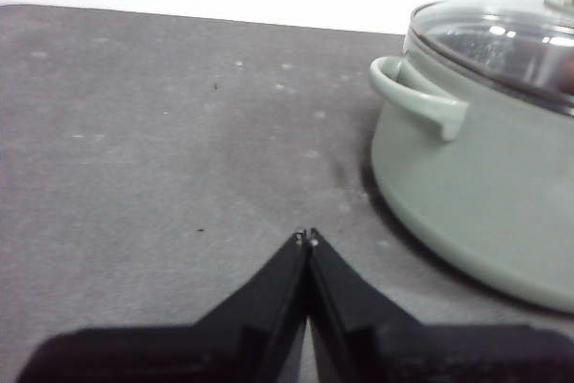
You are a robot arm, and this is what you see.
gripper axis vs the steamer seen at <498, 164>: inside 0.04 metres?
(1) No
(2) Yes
1
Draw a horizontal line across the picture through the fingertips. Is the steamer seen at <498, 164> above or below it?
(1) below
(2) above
2
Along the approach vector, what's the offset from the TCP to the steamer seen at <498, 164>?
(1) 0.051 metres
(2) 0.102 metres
2
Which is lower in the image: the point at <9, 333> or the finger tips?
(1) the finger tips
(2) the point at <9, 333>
2
